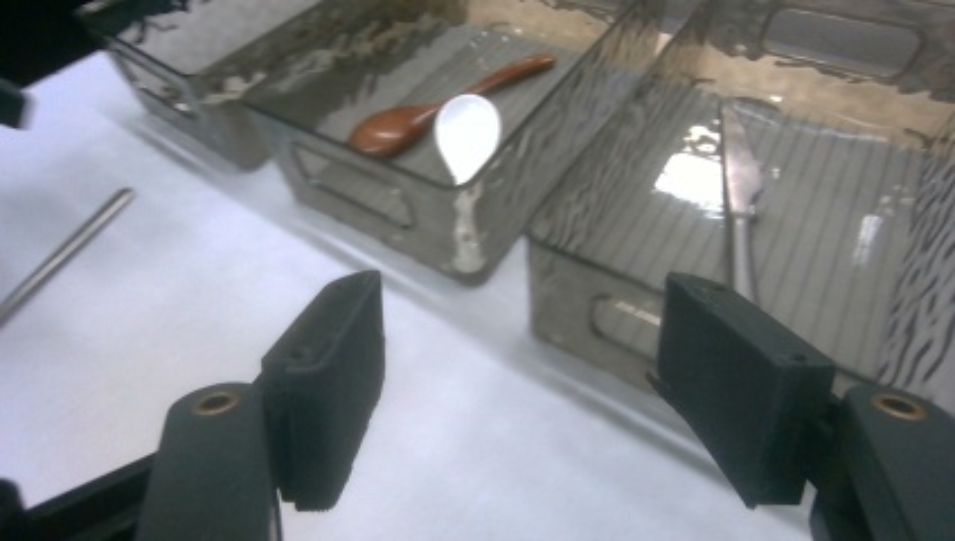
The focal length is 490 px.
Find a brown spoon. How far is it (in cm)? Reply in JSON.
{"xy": [395, 127], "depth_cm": 33.5}
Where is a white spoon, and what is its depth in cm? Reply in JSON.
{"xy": [469, 118], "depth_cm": 32.4}
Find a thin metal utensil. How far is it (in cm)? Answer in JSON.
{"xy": [113, 206], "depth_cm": 33.7}
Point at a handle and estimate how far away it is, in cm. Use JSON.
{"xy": [519, 71], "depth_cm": 37.4}
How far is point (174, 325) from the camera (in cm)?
27.4
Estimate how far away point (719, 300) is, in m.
0.086
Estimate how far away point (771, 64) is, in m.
0.332
